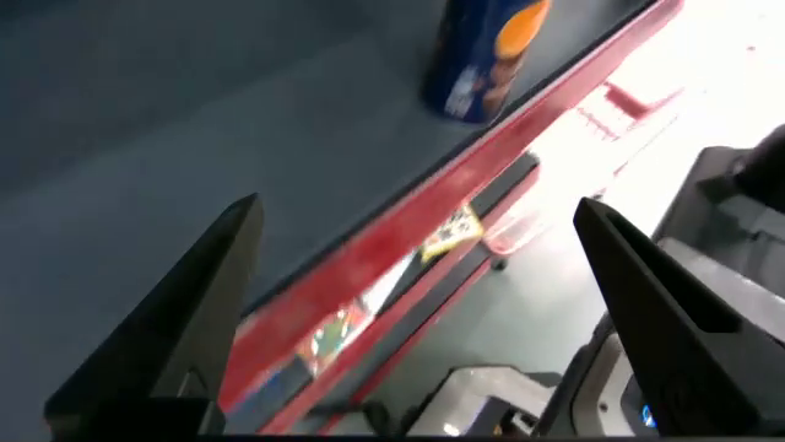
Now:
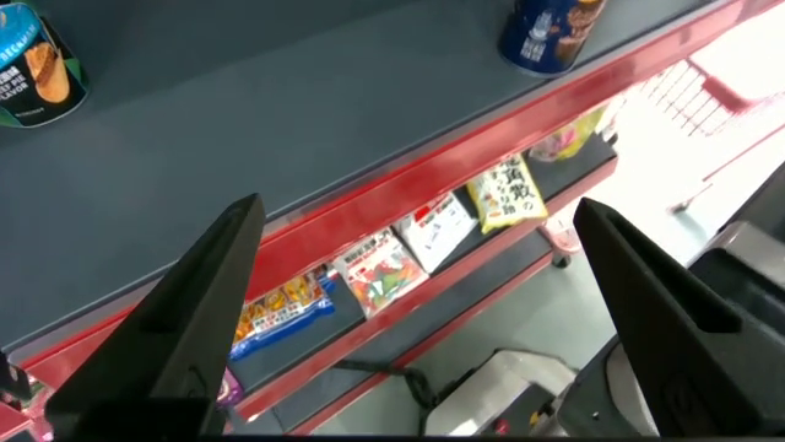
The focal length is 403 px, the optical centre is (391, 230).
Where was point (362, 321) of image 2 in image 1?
[310, 379]
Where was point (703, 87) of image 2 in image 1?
[607, 97]
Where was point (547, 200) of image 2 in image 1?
[483, 216]
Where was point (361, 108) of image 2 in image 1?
[275, 196]
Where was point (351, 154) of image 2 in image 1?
[270, 258]
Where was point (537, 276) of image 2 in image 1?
[478, 283]
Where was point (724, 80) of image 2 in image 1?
[624, 88]
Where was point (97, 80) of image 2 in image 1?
out of view
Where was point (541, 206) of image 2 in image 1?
[477, 225]
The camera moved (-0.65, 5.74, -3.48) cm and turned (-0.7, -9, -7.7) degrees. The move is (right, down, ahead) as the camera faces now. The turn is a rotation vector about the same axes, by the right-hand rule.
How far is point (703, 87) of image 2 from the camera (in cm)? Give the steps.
Match in image 1: (607, 97)
Lens distortion: small
With the camera's turn undone = (607, 97) rotated by (0.7, 9, 7.7) degrees = (717, 115)
Shift in y = 115 − 87 = 28 px
Pixels from centre = 115 − 230 = -115 px
Depth = (focal length × move down − pixels from centre × move ahead) ÷ shift = (403 × 5.74 − (-115) × (-3.48)) ÷ 28 = (2313.22 − 400.2) ÷ 28 = 1913.02 ÷ 28 = 68.3 cm
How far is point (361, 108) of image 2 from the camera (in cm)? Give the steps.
Match in image 1: (275, 196)
Lens distortion: small
With the camera's turn undone = (275, 196) rotated by (0.7, 9, 7.7) degrees = (347, 182)
Shift in y = 182 − 108 = 74 px
Pixels from centre = 182 − 230 = -48 px
Depth = (focal length × move down − pixels from centre × move ahead) ÷ shift = (403 × 5.74 − (-48) × (-3.48)) ÷ 74 = (2313.22 − 167.04) ÷ 74 = 2146.18 ÷ 74 = 29.0 cm
